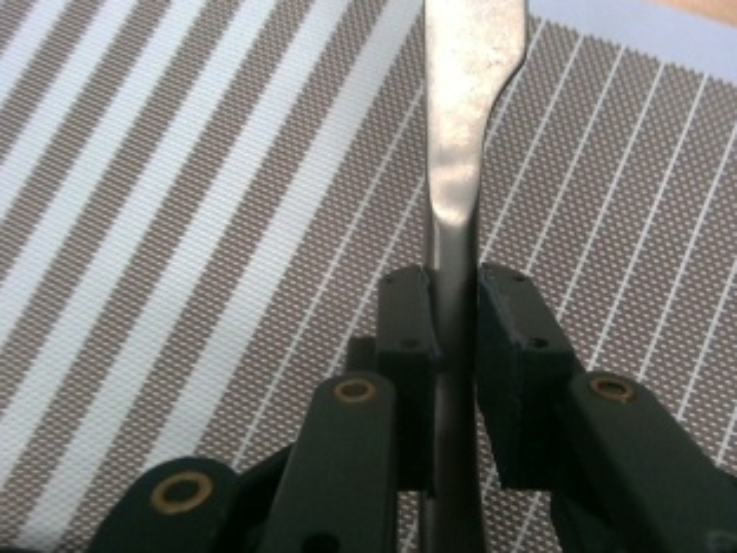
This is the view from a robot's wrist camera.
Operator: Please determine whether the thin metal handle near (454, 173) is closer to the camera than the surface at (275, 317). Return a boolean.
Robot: true
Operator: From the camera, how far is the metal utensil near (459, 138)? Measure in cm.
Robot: approx. 9.2 cm
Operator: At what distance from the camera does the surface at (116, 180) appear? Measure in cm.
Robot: approx. 16.4 cm
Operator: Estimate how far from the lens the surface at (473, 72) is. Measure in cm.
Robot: approx. 9.1 cm
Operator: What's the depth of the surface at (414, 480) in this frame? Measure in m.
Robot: approx. 0.073 m
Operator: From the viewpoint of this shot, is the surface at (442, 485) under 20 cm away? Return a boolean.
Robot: true
